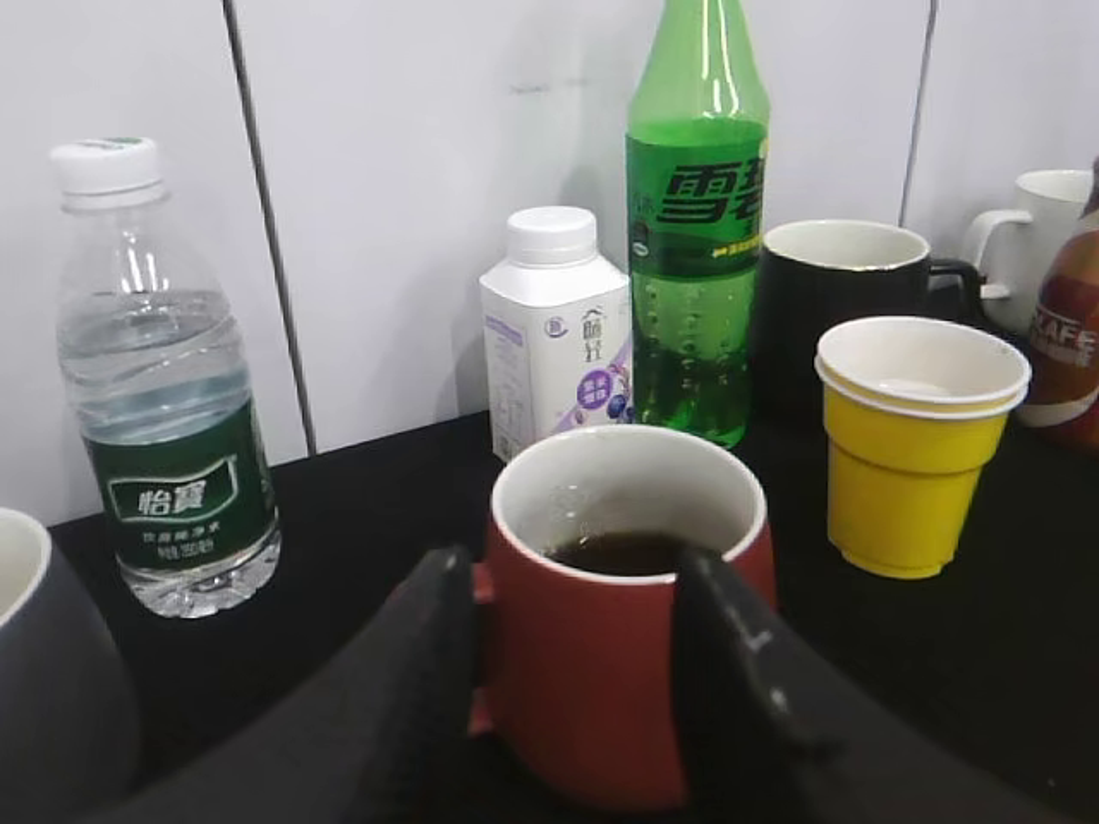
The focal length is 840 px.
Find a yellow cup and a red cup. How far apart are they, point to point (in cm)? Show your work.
Yellow cup: at (905, 443), depth ≈ 30.0 cm
Red cup: at (627, 608), depth ≈ 21.4 cm
Offset across the image ≈ 11.2 cm
Depth offset = 30.0 - 21.4 = 8.6 cm
Straight-line distance = √(offset across the image² + depth offset²) = √(11.2² + 8.6²) = 14.1 cm
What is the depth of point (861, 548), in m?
0.33
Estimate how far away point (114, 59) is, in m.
0.32
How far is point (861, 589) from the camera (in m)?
0.32
